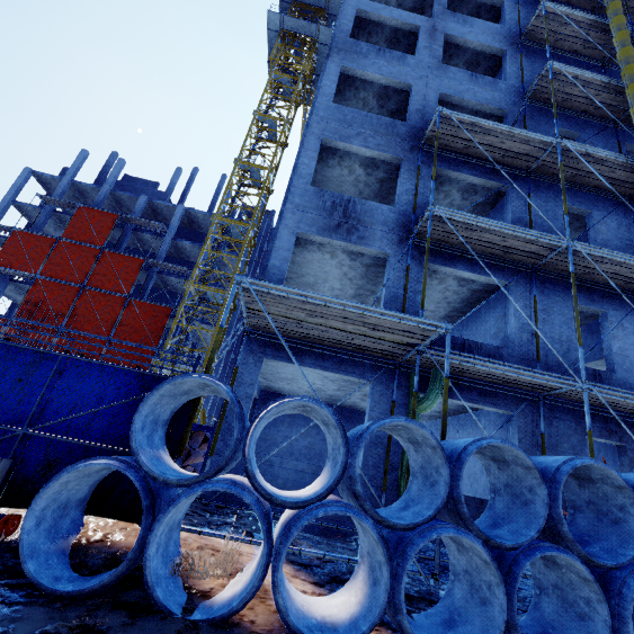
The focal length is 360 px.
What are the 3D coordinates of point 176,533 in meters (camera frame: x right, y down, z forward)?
(-1.68, 2.59, 4.50)

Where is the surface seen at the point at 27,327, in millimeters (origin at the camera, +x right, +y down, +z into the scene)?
(-23668, 756, 30454)

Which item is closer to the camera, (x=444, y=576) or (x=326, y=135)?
(x=444, y=576)

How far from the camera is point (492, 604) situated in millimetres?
3897

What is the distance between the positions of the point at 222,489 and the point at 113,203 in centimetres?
4498

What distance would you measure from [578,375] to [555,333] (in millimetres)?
1297

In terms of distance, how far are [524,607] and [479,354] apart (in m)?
5.71

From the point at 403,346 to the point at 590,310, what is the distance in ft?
24.5

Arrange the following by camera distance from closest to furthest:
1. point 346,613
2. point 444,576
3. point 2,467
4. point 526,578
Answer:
point 346,613, point 2,467, point 444,576, point 526,578

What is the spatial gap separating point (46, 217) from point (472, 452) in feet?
146

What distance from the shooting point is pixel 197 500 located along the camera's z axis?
25.8ft

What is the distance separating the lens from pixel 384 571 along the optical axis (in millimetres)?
3784

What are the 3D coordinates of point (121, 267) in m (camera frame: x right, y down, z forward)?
(-17.70, -4.57, 33.17)

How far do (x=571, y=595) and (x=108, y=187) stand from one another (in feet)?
149

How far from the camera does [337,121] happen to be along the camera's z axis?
1263 cm

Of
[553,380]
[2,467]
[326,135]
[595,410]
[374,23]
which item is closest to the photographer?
[2,467]

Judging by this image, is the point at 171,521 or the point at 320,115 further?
the point at 320,115

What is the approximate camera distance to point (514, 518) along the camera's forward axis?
4.69 metres

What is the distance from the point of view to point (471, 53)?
53.4 ft

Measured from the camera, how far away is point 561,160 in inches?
424

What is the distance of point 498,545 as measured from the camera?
13.6 feet

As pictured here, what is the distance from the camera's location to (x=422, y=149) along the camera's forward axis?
12349mm

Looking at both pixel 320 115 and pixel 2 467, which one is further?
pixel 320 115
